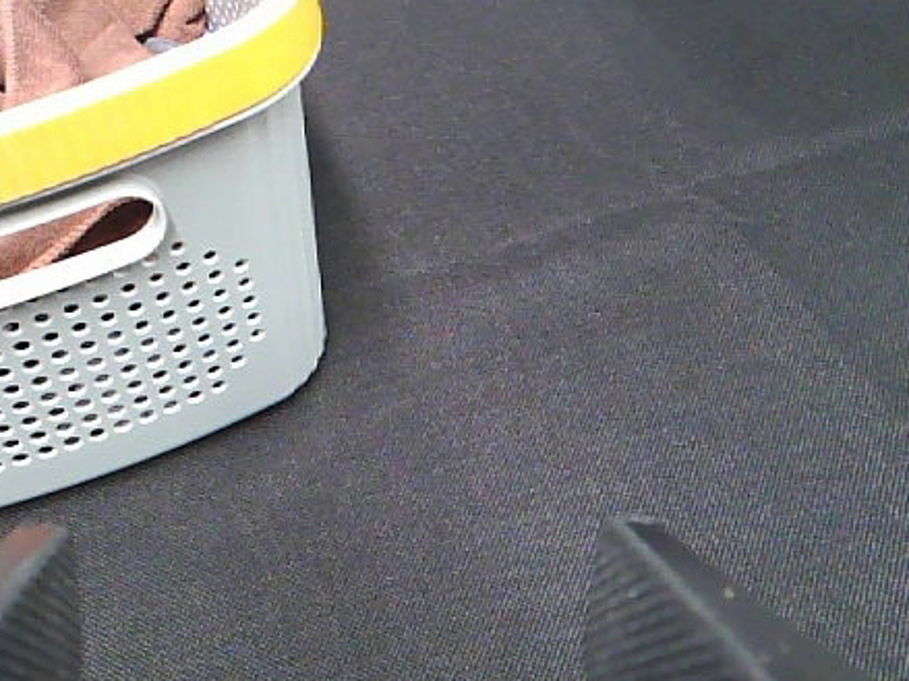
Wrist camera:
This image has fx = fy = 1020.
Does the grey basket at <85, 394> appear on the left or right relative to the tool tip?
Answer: Left
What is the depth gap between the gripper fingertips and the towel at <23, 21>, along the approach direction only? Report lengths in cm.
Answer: 38 centimeters
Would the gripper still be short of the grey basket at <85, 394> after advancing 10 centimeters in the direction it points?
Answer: Yes
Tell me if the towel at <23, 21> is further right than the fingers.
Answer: No
